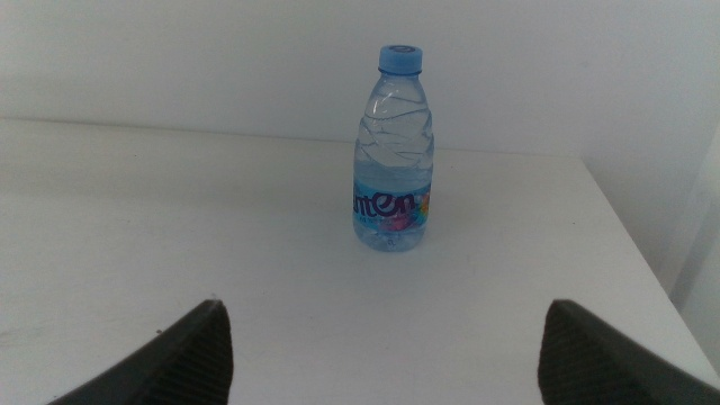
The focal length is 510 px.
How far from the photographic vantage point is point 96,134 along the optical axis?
0.628 metres

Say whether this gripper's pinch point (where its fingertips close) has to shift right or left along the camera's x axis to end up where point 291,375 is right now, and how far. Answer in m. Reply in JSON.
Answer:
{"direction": "left", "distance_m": 0.045}

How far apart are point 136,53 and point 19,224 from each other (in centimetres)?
25.4

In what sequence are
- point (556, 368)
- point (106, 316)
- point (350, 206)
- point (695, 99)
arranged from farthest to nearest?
point (695, 99)
point (350, 206)
point (106, 316)
point (556, 368)

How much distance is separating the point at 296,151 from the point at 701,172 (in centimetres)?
49.1

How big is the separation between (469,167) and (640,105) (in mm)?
207

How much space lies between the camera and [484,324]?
1.198 ft

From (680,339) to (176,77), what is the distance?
57.1 centimetres

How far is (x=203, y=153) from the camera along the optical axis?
1.952 ft

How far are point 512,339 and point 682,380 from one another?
0.286 m

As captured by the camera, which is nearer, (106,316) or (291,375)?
(291,375)

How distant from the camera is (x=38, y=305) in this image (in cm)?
36.2

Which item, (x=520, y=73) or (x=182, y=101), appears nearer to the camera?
(x=520, y=73)

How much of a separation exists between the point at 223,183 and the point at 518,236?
11.79 inches

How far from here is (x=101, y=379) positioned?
82 millimetres

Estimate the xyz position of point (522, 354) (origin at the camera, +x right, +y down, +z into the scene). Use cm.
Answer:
(11.4, 10.0, 34.1)

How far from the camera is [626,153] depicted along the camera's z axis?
2.028 ft

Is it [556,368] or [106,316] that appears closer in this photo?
[556,368]

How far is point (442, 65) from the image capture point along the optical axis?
0.584 m

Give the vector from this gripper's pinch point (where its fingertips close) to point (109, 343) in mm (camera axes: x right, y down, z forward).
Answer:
(-166, 58, 215)

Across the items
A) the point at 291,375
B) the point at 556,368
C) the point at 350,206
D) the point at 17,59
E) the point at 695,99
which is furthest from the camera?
the point at 17,59

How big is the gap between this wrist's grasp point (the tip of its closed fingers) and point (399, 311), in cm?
26.1

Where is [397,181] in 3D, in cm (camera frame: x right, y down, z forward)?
(3.6, -1.9, 40.1)

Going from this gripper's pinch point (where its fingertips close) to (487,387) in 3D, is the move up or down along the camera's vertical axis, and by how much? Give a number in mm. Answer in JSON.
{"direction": "down", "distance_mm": 81}

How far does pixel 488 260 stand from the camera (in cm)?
43.4

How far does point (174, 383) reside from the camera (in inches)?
3.44

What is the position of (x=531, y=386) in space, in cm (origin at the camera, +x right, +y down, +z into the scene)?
(11.2, 11.3, 31.9)
